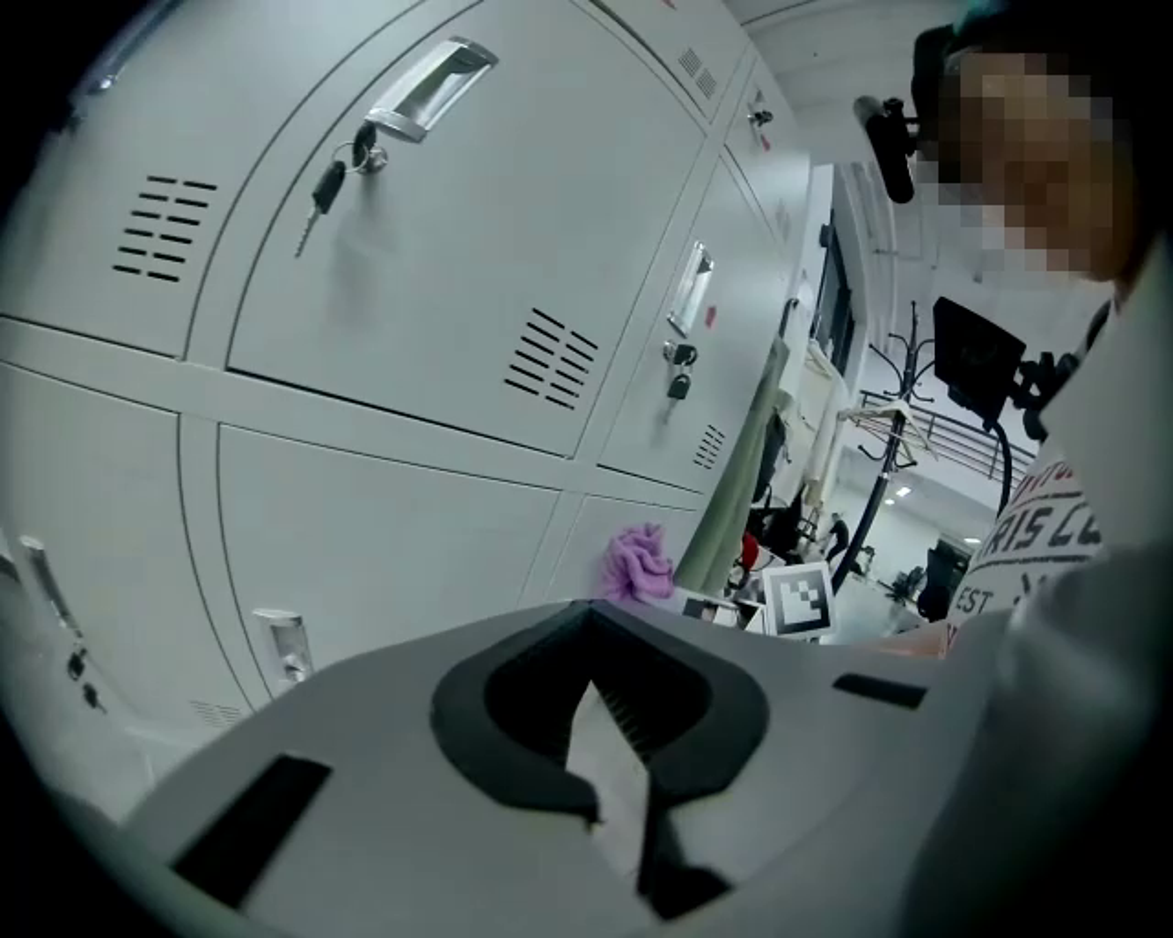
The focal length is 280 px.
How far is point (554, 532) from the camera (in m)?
0.273
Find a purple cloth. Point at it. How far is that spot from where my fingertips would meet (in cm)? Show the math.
Where the fingertips would meet: pixel (607, 596), depth ≈ 11.0 cm
Purple cloth: pixel (636, 572), depth ≈ 24.8 cm
Ahead = object depth − fingertip depth = 24.8 − 11.0 = 13.8 cm
Right of the fingertips ≈ 3.7 cm
Down from the fingertips ≈ 4.3 cm
Distance = √(ahead² + right² + down²) = √(13.8² + 3.7² + 4.3²) = 14.9 cm
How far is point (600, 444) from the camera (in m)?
0.266
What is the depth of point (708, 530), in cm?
85.3
